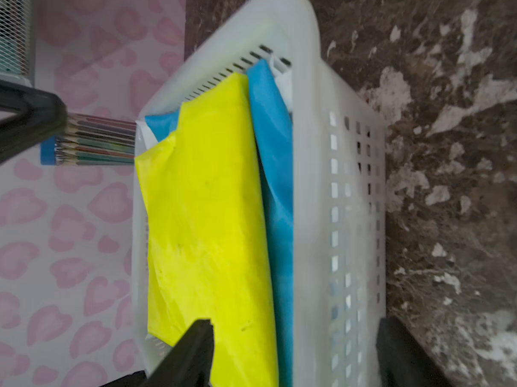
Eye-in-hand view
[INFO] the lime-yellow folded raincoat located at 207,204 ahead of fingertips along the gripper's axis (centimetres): 9.1
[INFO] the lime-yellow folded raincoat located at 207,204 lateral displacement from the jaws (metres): left by 0.054
